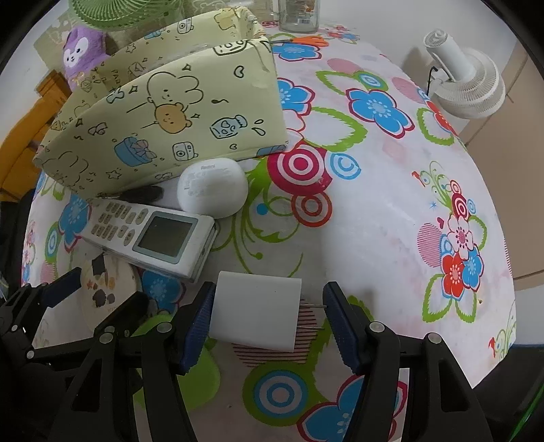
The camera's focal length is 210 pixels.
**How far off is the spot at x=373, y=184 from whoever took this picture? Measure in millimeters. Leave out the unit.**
151

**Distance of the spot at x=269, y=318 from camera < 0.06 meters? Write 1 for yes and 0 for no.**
0

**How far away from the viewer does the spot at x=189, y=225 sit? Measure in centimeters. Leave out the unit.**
12.9

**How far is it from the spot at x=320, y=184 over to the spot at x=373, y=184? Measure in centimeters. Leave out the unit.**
4.5

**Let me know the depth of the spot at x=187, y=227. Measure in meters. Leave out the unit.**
0.128

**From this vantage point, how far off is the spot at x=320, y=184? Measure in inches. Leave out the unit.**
6.0

